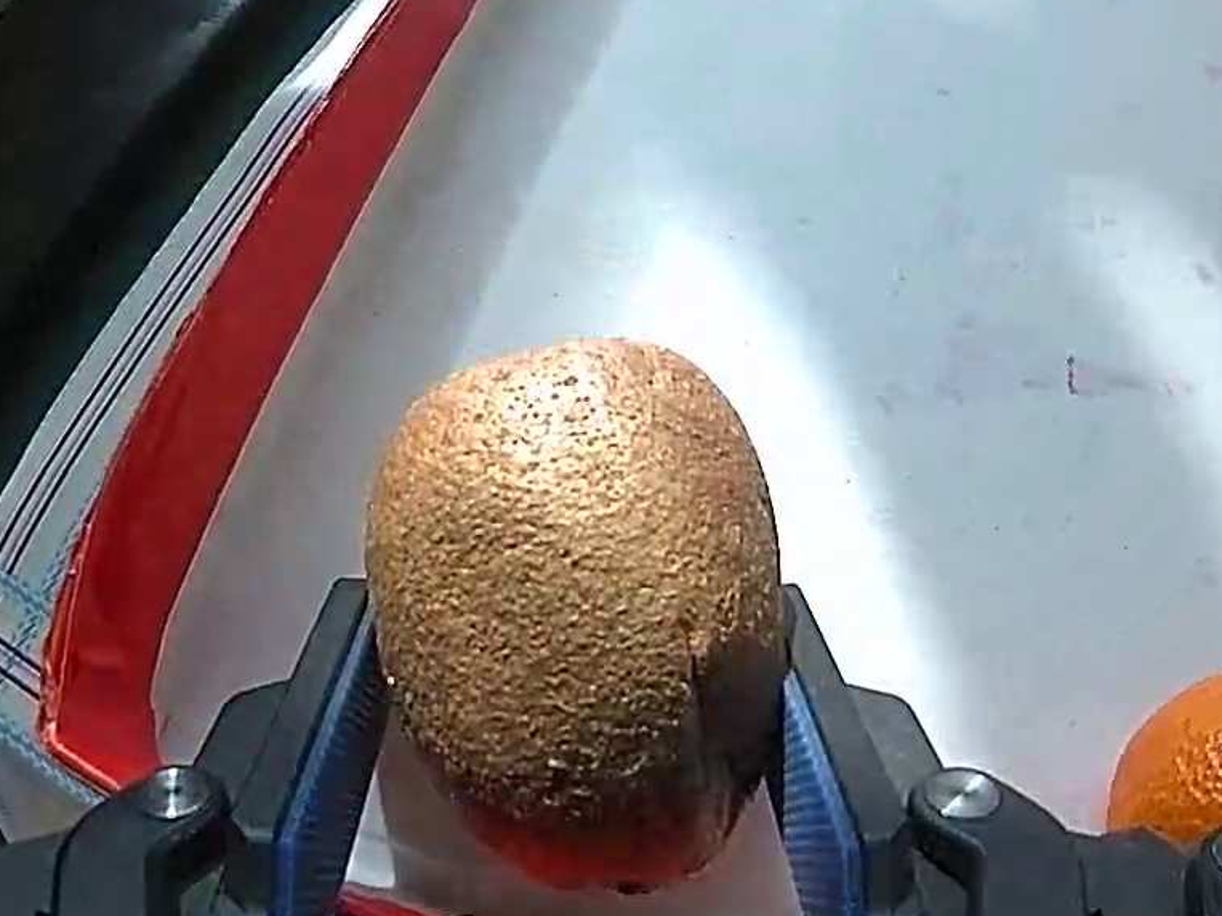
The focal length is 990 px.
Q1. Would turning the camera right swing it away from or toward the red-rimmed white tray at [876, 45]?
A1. toward

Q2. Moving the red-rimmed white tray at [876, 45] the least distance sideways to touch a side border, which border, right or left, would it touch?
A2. right

